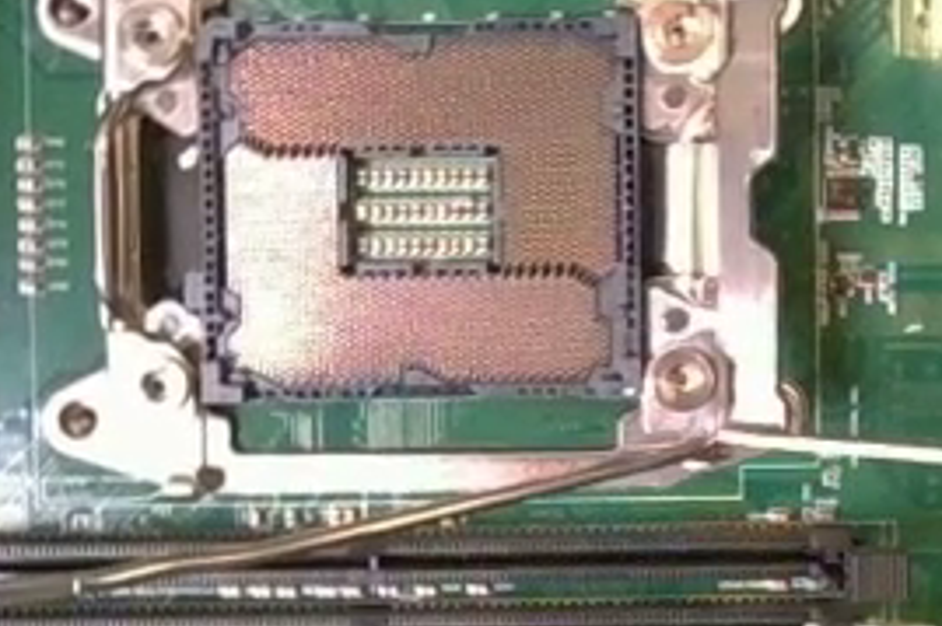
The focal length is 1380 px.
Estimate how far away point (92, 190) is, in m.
0.187
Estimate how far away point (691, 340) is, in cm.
18.5
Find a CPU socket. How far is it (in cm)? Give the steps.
Location: (348, 211)
Opposite edges: (100, 214), (748, 206)
Span in pixels = √((748 - 100)² + (214 - 206)²) = 648 px
True span ≈ 8.5 cm
Depth = focal length · true span / span in pixels = 1380 · 8.5 / 648 = 18.1 cm
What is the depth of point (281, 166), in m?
0.186
